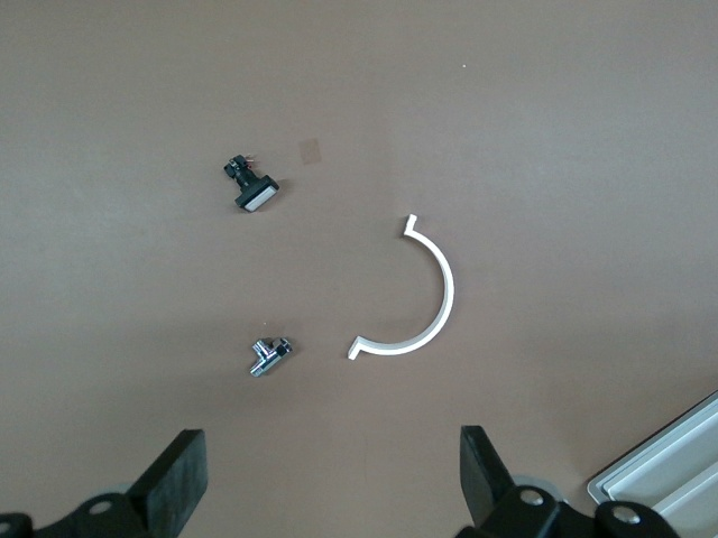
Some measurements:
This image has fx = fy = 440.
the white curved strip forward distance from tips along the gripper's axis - 37.1 cm
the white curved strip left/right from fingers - 1.0 cm to the right
